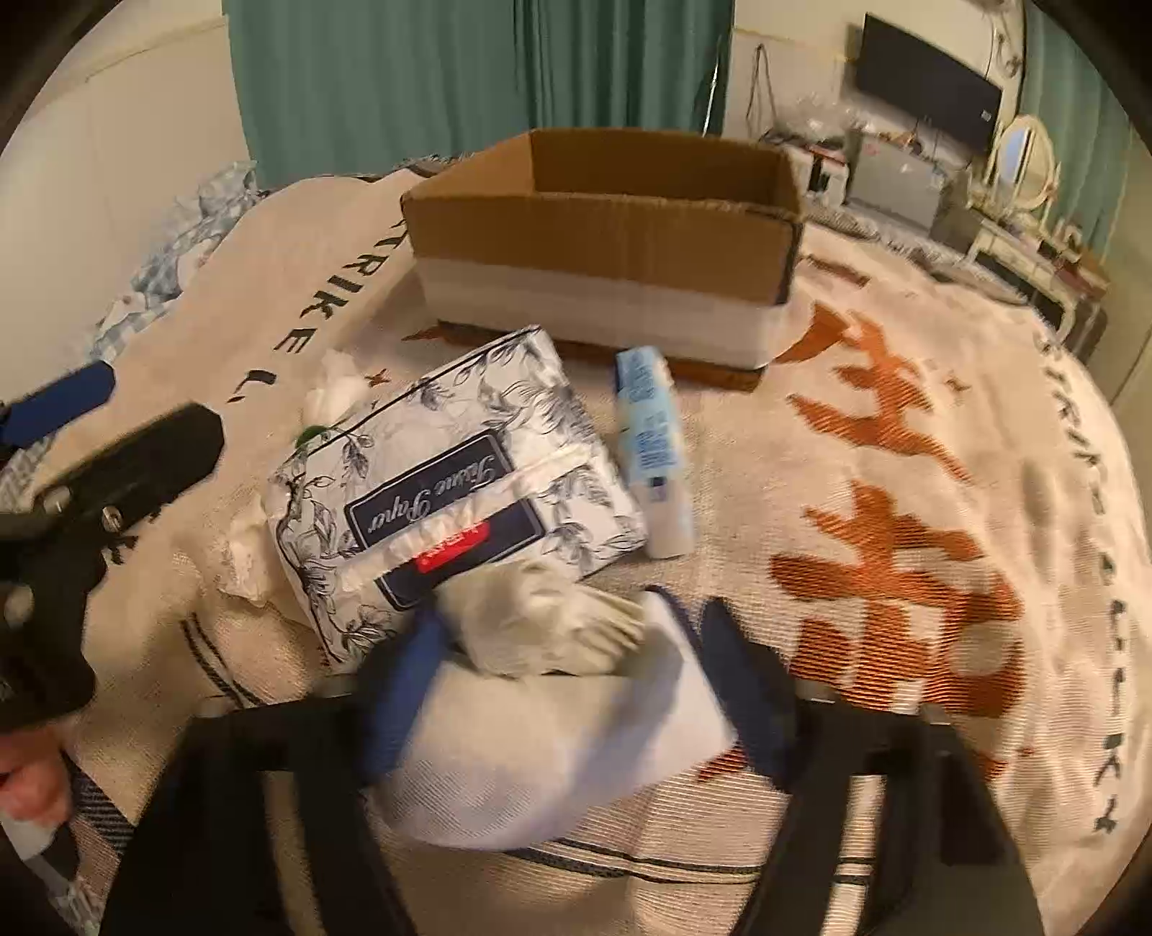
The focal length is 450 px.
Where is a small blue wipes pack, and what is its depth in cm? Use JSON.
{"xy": [652, 461], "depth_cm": 13.7}
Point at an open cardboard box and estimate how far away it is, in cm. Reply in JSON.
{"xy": [605, 253], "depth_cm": 19.0}
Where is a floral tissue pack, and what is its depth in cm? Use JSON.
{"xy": [454, 497], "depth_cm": 12.4}
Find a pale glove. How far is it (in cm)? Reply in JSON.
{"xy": [548, 627], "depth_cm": 9.8}
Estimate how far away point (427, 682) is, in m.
0.087
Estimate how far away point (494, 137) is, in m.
1.405
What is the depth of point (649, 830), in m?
0.122
